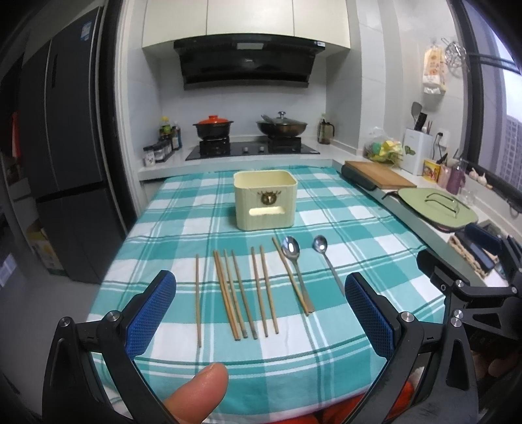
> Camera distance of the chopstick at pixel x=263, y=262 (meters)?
About 0.425 m.
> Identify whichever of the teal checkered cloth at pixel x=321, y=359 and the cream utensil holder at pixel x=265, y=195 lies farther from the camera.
The cream utensil holder.
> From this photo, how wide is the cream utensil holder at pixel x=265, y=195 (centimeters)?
About 15.3 cm.
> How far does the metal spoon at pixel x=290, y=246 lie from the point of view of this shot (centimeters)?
About 44.7 cm.
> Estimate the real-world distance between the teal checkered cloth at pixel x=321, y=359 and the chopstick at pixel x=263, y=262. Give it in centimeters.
About 23.8 cm.
